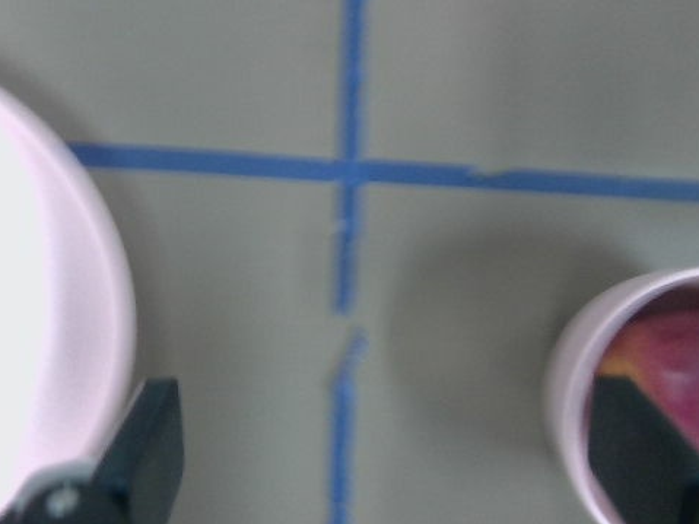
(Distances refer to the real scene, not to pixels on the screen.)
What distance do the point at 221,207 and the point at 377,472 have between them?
137mm

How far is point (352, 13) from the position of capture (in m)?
0.28

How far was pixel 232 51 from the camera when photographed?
0.28 meters

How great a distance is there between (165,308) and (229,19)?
4.79 inches

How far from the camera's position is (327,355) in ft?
0.98

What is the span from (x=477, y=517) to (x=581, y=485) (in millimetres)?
65

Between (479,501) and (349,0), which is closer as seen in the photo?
(349,0)

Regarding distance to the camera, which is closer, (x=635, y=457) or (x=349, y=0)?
(x=635, y=457)

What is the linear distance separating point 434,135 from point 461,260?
0.06 metres

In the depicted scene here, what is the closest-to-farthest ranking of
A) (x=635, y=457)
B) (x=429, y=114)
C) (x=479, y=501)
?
(x=635, y=457) < (x=429, y=114) < (x=479, y=501)

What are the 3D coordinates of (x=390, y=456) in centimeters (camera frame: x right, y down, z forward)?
(1.8, 8.7, 31.0)

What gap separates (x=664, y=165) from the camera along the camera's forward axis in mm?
312

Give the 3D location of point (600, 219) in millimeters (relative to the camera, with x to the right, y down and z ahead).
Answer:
(113, -19, 311)

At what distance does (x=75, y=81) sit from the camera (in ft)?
0.88

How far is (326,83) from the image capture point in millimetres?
283

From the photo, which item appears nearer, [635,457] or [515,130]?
[635,457]

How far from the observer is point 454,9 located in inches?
11.30

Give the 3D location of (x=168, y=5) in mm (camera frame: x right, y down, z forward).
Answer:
(-72, -103, 269)

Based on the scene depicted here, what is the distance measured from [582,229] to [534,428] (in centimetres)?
9.4

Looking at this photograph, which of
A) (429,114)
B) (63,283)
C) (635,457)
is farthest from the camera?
(429,114)

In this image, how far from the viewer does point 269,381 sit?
29.6 cm

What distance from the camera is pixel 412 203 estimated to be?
296 mm

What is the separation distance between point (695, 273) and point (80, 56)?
0.26m
